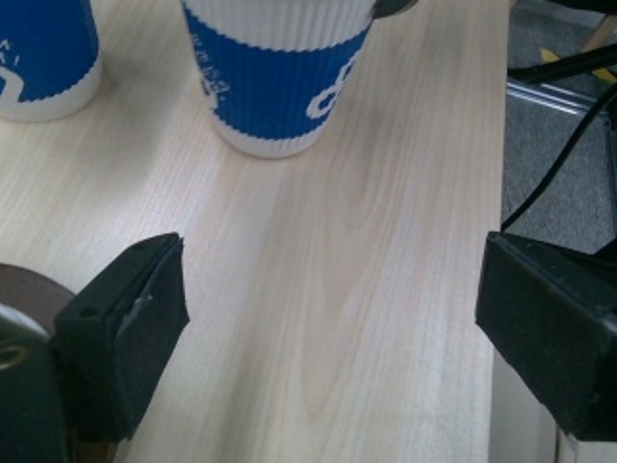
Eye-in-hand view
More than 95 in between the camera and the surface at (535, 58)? no
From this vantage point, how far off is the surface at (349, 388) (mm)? 163 mm
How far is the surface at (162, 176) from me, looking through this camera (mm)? 186 mm
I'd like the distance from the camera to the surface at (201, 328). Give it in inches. 6.4 in
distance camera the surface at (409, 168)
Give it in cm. 21.2 cm
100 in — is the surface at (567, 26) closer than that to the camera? yes
